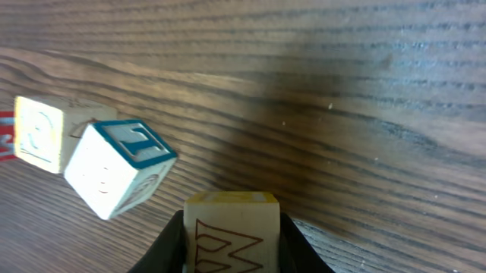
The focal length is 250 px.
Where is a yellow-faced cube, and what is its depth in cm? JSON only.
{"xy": [231, 218], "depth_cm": 7.6}
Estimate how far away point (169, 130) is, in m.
0.122
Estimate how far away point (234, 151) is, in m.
0.112
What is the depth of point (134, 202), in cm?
11.5
